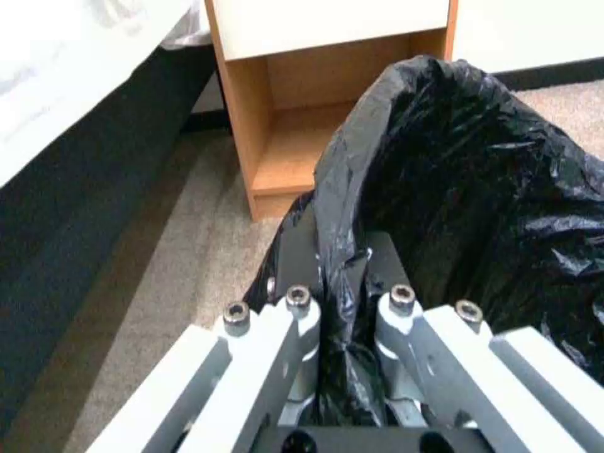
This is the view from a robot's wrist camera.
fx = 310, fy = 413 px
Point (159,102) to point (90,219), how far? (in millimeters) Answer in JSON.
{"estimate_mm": 215}
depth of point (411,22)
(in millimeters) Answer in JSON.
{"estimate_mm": 474}
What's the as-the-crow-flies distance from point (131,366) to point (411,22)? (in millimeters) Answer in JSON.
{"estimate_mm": 625}
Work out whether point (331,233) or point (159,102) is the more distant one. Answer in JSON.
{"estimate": "point (159,102)"}
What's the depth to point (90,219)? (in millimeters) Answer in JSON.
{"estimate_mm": 373}
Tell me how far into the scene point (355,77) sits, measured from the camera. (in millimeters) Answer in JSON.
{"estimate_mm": 842}
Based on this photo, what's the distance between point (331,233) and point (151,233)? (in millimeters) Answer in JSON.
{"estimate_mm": 728}
